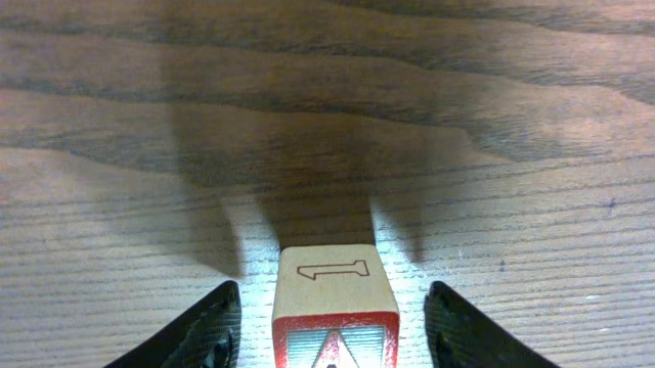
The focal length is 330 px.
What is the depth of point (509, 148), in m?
0.095
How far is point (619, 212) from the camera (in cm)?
10.4
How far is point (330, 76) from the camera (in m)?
0.085
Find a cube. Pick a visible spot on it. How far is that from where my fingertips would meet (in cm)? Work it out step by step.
Where the fingertips would meet: at (326, 301), depth ~ 9.5 cm
Cube: at (335, 310), depth ~ 7.5 cm
Ahead = object depth - fingertip depth = 7.5 - 9.5 = -2.0 cm
Right of the fingertips ~ 0.2 cm
Down from the fingertips ~ -0.5 cm
Distance = sqrt(ahead**2 + right**2 + down**2) = sqrt((-2.0)**2 + 0.2**2 + (-0.5)**2) = 2.1 cm
